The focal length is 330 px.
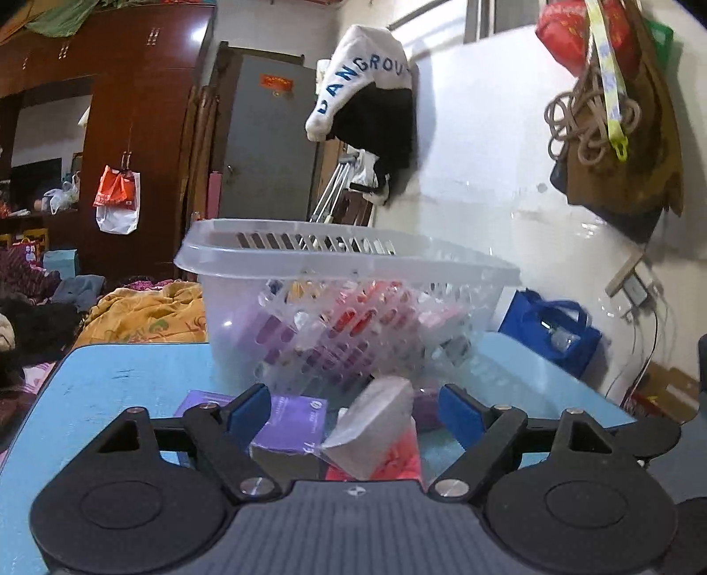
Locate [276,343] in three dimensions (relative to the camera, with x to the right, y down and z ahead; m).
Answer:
(-0.050, 0.020, 0.213)

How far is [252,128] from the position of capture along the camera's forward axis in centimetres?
222.4

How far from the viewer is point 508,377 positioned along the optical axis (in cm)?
34.4

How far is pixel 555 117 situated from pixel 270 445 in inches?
31.36

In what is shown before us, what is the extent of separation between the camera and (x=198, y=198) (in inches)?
89.12

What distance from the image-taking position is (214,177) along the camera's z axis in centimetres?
228.8

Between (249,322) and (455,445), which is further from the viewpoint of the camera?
(455,445)

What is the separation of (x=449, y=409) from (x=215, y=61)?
10.178ft

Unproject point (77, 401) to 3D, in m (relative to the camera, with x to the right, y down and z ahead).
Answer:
(-0.227, 0.072, 0.192)

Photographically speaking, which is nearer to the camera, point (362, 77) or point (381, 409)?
point (381, 409)

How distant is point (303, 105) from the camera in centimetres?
229.7

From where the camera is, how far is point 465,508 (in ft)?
0.162

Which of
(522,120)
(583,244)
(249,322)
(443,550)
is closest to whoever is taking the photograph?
(443,550)

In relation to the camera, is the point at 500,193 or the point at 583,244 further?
the point at 500,193

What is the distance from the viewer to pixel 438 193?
1175mm

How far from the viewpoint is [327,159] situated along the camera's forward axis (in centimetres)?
249.2

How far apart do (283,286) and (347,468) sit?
108 mm

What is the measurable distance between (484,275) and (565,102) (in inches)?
23.18

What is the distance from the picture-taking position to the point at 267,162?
239.0 cm

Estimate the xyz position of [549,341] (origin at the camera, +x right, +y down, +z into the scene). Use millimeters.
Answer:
(431, 61, 633)

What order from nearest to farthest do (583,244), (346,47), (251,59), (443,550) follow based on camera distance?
(443,550) < (583,244) < (346,47) < (251,59)

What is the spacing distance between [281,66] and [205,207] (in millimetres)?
1336

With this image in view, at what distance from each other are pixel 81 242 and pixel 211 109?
1.444 meters
